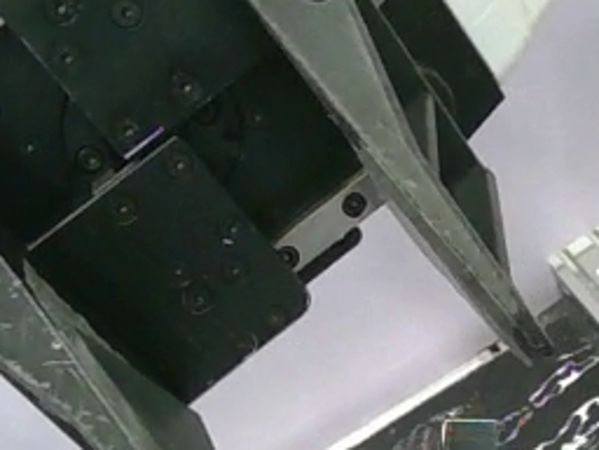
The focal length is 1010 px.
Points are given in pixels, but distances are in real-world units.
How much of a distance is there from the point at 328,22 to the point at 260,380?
61.2 cm

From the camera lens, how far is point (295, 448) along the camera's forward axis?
2.641ft

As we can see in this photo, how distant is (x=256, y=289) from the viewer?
9.08 inches

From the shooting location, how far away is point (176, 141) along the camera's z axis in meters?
0.221

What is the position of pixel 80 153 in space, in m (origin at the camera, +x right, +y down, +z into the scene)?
(-0.044, -0.014, 0.223)

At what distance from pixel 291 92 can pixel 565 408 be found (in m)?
0.512

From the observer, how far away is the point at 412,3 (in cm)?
31.5

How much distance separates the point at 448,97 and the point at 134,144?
133 millimetres

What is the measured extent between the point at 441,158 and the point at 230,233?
1.90 inches

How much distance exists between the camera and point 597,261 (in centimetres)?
77.7

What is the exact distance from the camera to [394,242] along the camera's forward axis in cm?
75.5

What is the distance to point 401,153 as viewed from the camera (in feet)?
0.590

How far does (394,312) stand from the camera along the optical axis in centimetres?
78.1

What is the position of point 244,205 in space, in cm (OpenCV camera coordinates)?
(-1.1, -0.4, 23.4)

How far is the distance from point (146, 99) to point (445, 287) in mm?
586

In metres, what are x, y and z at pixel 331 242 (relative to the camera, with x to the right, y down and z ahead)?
(0.008, 0.004, 0.241)

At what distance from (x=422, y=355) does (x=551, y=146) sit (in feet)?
0.620

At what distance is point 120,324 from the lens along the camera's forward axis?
0.226 metres
